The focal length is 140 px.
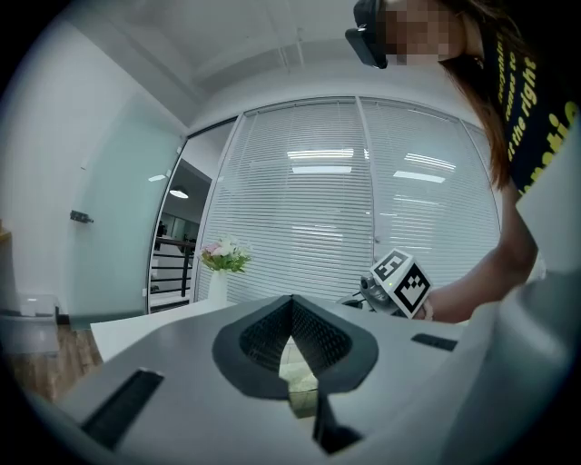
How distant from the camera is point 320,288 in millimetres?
672

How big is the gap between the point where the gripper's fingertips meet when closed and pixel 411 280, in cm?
16.3

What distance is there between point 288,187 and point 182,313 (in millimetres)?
864

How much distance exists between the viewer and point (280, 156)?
3.023 ft

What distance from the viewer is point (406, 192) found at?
2.121 feet

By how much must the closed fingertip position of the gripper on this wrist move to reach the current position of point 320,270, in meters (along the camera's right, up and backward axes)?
(0.145, -0.153, -0.584)

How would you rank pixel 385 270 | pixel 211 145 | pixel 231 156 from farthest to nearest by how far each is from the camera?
pixel 211 145 > pixel 231 156 > pixel 385 270

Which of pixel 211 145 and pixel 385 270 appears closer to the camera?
pixel 385 270

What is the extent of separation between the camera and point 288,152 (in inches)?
36.04

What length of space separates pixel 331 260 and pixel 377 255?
23.7 cm

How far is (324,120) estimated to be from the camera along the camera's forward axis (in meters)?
0.91

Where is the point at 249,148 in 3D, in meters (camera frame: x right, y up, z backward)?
(-0.348, 0.691, -1.025)

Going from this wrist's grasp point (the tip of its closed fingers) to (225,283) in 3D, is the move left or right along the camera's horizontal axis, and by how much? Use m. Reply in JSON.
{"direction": "left", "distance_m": 0.273}

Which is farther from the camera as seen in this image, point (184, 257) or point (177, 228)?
point (177, 228)

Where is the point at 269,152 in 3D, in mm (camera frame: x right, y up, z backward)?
(-165, 603, -960)

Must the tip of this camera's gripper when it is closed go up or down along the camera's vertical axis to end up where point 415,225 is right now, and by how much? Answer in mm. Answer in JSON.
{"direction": "up", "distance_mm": 81}

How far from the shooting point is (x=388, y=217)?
65.1cm

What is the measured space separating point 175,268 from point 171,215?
2.62 m

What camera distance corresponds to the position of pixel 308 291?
682mm

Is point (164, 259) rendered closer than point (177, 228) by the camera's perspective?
Yes

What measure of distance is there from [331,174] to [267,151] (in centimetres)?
53.9

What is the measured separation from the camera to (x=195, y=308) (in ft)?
1.67

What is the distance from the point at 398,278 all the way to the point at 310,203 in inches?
26.50

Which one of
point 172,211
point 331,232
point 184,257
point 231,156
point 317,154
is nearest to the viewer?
point 331,232

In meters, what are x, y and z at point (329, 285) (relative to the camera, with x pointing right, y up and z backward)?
(0.201, -0.282, -0.662)

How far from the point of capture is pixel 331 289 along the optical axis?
2.150 feet

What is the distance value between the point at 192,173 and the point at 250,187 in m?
1.94
